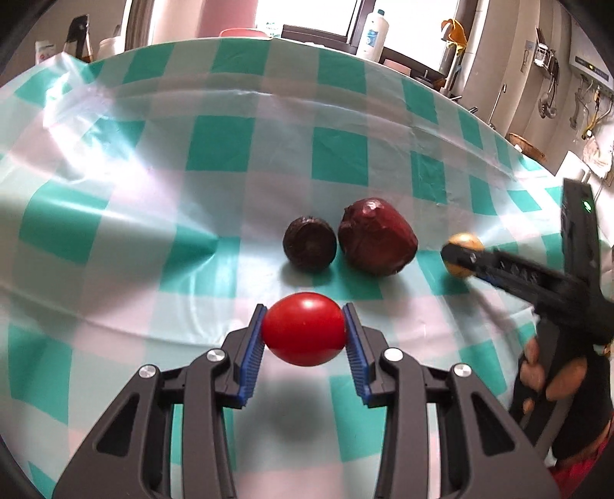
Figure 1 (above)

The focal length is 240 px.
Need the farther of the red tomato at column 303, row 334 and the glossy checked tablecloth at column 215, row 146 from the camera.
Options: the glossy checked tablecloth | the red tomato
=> the glossy checked tablecloth
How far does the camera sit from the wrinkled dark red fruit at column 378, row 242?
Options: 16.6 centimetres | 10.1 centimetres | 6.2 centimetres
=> 16.6 centimetres
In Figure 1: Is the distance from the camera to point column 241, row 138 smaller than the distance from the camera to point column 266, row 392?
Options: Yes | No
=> No
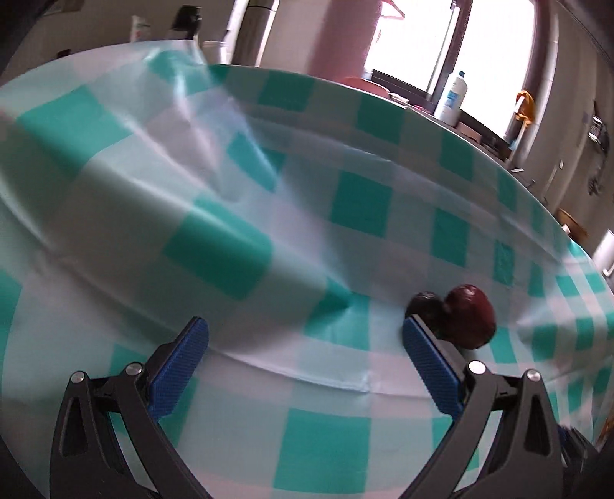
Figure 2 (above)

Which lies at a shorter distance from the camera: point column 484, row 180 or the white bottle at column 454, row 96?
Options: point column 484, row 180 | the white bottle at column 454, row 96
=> point column 484, row 180
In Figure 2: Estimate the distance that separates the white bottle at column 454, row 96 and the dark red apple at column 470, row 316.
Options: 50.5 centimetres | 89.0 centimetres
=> 89.0 centimetres
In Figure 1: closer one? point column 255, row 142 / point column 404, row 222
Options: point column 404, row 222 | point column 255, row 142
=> point column 404, row 222
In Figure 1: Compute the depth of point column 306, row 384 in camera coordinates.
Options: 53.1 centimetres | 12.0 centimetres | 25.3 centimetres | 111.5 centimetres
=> 12.0 centimetres
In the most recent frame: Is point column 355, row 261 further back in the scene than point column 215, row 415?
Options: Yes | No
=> Yes
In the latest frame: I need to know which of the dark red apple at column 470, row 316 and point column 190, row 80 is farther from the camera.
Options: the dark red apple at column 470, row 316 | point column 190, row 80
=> the dark red apple at column 470, row 316
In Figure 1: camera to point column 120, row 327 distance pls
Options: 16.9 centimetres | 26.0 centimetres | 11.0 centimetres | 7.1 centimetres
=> 11.0 centimetres
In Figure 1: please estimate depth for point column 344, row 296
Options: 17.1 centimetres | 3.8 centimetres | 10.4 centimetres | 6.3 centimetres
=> 17.1 centimetres
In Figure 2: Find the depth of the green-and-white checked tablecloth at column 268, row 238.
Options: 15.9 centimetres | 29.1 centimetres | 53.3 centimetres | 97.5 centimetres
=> 15.9 centimetres
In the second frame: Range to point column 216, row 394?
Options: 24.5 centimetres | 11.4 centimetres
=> 11.4 centimetres
